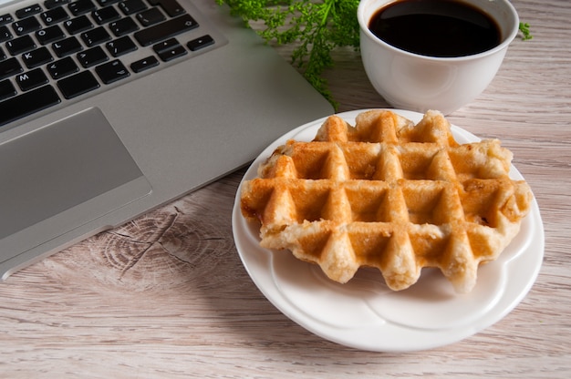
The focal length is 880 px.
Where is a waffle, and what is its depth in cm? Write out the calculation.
Position in the image: (389, 200)
Endpoints: (241, 192), (528, 206)
Size in pixels = sqrt((528 - 241)^2 + (206 - 192)^2) = 287 px
True size: about 14.4 cm
Distance = focal length * true size / size in pixels = 880 * 14.4 / 287 = 44.2 cm
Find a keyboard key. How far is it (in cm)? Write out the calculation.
Position in the image: (165, 30)
Endpoints: (137, 39), (194, 20)
Size in pixels = sqrt((194 - 137)^2 + (39 - 20)^2) = 60 px
True size: about 4.0 cm
Distance = focal length * true size / size in pixels = 880 * 4.0 / 60 = 58.7 cm
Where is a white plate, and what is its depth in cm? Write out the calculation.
Position in the image: (374, 298)
Endpoints: (245, 268), (524, 295)
Size in pixels = sqrt((524 - 245)^2 + (295 - 268)^2) = 280 px
True size: about 13.4 cm
Distance = focal length * true size / size in pixels = 880 * 13.4 / 280 = 42.1 cm
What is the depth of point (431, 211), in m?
0.448
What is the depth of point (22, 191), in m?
0.484
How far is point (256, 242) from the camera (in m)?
0.445
